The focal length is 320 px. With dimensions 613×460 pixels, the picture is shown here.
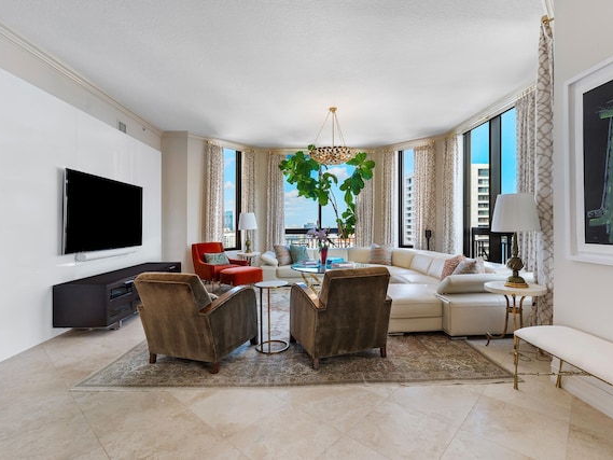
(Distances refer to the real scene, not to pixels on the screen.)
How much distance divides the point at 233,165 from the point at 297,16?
4701 mm

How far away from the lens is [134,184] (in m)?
4.71

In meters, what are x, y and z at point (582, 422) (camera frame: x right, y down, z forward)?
(1.62, 1.13, 1.83)

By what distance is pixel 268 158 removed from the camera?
7.23 meters

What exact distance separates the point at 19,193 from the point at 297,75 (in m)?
2.99

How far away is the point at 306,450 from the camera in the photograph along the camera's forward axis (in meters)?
1.64

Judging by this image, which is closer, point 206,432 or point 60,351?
point 206,432

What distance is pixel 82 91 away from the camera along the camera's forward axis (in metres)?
4.06

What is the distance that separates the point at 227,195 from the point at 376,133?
339cm

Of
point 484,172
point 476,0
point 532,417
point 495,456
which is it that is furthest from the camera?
point 484,172

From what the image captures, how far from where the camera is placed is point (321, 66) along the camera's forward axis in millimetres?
3524

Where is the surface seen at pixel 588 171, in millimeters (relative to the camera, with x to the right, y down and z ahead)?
(1852, -381, 2044)

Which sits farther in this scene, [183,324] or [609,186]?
[183,324]

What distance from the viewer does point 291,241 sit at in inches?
296

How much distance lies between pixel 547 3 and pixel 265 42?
2393mm

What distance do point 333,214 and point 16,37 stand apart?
5.75m

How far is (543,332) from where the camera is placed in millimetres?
2028

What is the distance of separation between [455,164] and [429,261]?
72.2 inches

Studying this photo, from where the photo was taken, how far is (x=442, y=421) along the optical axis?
1863 millimetres

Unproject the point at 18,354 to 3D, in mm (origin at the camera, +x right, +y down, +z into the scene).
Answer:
(-2553, 1111, 2904)

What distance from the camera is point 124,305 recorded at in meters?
3.63

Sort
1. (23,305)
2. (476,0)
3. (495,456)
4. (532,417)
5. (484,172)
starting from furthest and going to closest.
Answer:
(484,172)
(23,305)
(476,0)
(532,417)
(495,456)

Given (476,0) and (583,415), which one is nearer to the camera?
(583,415)
